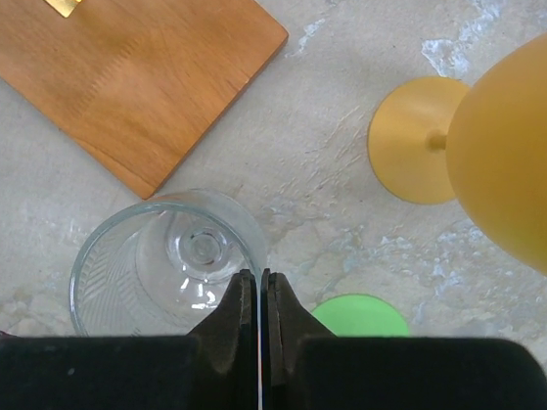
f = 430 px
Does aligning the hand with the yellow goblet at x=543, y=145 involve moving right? Yes.
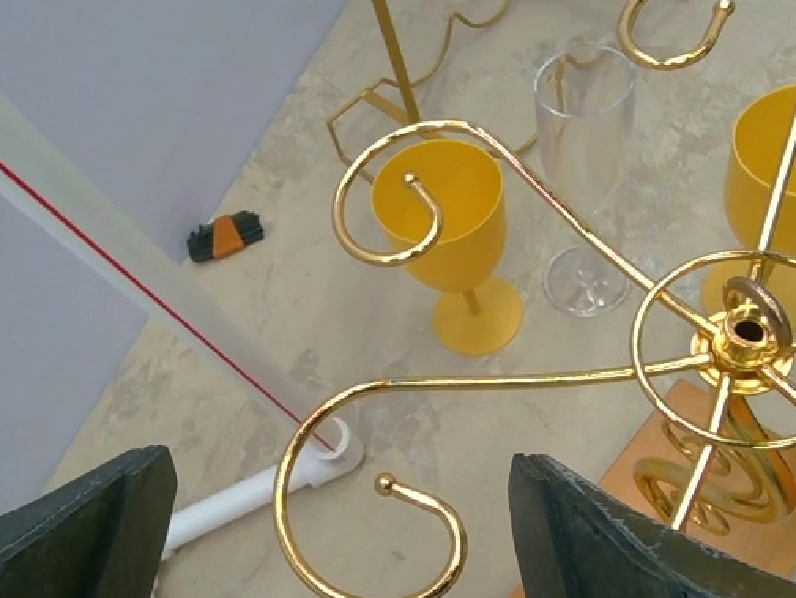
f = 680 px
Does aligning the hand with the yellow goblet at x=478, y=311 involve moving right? Yes.
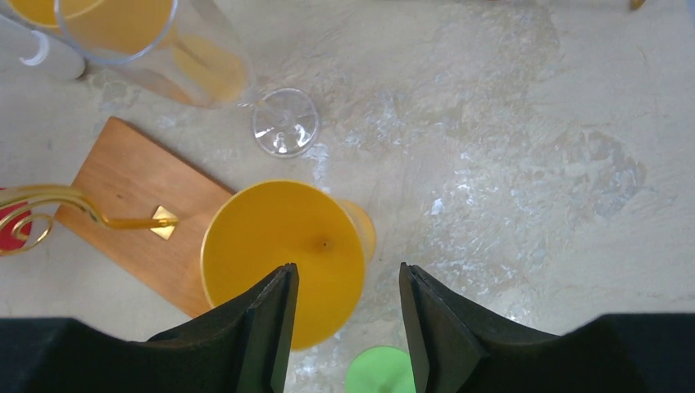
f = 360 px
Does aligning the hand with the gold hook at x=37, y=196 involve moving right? No.
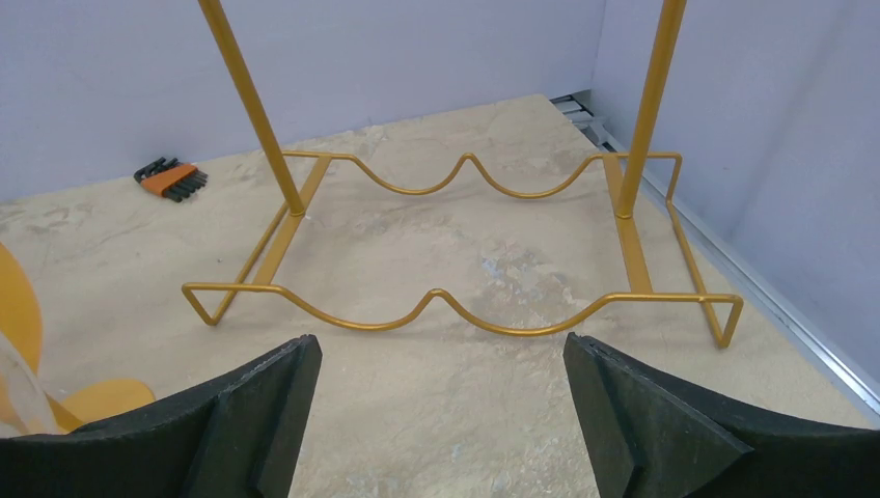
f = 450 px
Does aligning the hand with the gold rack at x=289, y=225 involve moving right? No.
